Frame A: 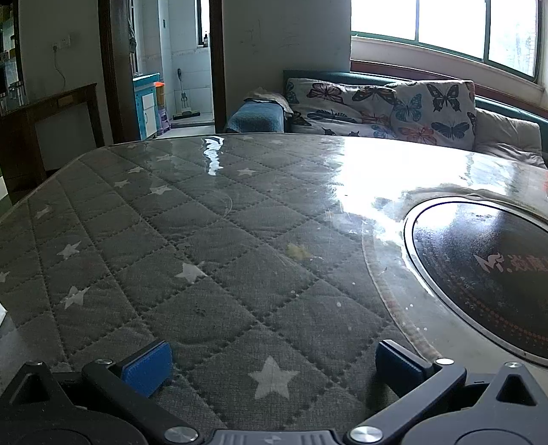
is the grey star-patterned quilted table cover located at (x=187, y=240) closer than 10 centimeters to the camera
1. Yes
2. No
2
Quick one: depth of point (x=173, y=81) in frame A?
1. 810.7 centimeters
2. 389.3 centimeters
2
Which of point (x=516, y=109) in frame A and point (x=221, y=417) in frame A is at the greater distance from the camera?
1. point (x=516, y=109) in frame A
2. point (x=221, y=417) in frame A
1
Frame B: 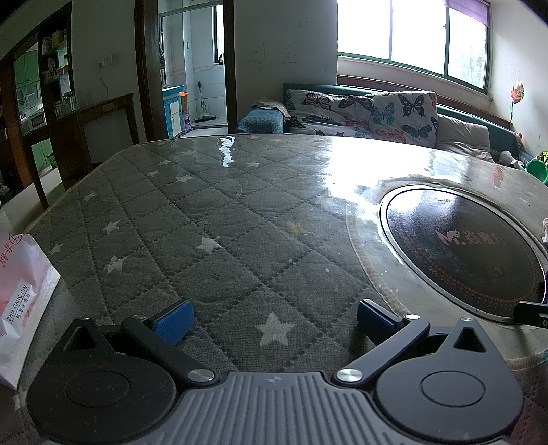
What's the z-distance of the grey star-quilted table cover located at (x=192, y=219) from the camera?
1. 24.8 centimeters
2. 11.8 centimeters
1
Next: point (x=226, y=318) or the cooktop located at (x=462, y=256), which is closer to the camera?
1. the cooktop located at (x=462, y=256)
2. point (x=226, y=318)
2
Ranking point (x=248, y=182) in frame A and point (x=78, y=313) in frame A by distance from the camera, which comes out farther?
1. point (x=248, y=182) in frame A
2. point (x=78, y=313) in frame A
1
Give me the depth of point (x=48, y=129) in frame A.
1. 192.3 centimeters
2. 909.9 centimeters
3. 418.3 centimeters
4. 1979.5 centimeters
1
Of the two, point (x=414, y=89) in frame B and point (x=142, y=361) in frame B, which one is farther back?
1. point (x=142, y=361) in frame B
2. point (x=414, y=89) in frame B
2
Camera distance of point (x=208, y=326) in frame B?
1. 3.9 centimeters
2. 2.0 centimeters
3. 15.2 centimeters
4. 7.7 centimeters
3
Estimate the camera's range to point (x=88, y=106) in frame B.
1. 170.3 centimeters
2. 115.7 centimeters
1
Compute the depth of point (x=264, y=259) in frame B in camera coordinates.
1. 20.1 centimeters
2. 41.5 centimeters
1
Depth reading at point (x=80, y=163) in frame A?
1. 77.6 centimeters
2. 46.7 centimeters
2
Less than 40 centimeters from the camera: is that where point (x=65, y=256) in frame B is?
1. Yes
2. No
1
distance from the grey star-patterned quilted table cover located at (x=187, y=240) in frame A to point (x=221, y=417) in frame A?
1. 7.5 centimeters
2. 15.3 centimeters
2
